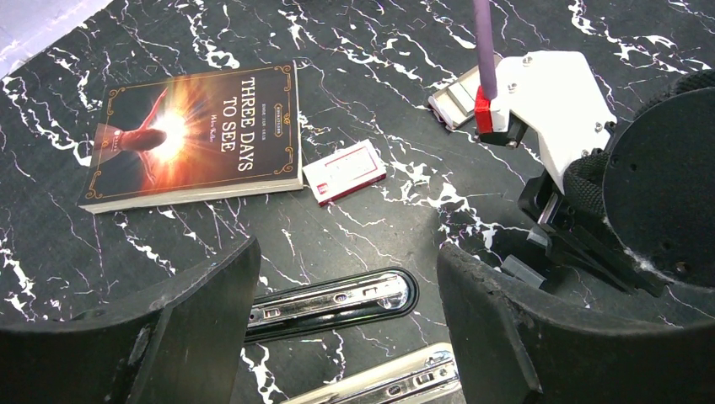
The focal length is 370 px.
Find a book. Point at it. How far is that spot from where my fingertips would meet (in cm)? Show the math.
Where the fingertips would meet: pixel (344, 248), depth ≈ 14.9 cm
Book: pixel (197, 136), depth ≈ 35.8 cm
Ahead = object depth − fingertip depth = 35.8 − 14.9 = 20.9 cm
Right of the fingertips ≈ -14.9 cm
Down from the fingertips ≈ -8.6 cm
Straight-line distance = √(ahead² + right² + down²) = √(20.9² + (-14.9)² + (-8.6)²) = 27.1 cm
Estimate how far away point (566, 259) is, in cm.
27.5
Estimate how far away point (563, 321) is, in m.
0.071
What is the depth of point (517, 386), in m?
0.077
